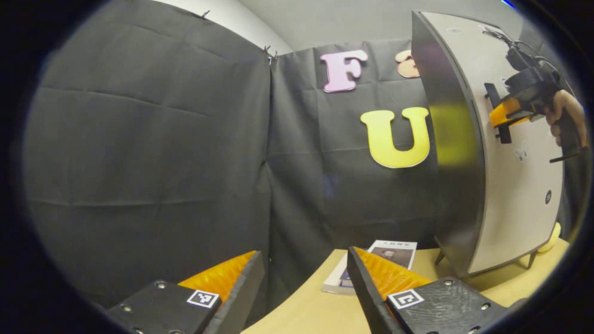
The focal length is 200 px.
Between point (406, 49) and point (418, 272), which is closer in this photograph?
point (418, 272)

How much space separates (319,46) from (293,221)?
1318 millimetres

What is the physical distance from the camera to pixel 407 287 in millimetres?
73

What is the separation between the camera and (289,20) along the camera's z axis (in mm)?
1845

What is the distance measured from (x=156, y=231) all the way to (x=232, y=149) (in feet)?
1.755

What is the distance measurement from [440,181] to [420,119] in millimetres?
416

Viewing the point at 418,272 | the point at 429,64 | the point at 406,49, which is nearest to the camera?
the point at 429,64

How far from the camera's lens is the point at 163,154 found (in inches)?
22.47

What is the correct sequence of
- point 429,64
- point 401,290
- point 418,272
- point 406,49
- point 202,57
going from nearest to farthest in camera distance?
point 401,290 → point 429,64 → point 418,272 → point 202,57 → point 406,49

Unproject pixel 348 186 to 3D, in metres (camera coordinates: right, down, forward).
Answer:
(0.256, 0.110, 0.932)

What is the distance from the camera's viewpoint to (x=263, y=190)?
99.3 cm

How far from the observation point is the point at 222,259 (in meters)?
0.705

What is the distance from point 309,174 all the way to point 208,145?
0.532 metres

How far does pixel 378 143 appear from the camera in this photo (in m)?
0.885

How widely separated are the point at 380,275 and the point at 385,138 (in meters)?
0.903

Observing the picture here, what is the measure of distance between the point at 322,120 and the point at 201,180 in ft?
2.312

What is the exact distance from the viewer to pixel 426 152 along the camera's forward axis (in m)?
0.772

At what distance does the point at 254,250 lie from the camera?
0.863 m

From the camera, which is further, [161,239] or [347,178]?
[347,178]

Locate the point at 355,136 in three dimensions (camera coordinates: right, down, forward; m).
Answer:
(0.300, -0.178, 0.940)

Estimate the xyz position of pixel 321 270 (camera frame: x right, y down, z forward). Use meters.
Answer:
(0.098, 0.488, 0.676)

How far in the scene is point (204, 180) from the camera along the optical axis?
0.713 metres

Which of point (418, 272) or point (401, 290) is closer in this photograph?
point (401, 290)
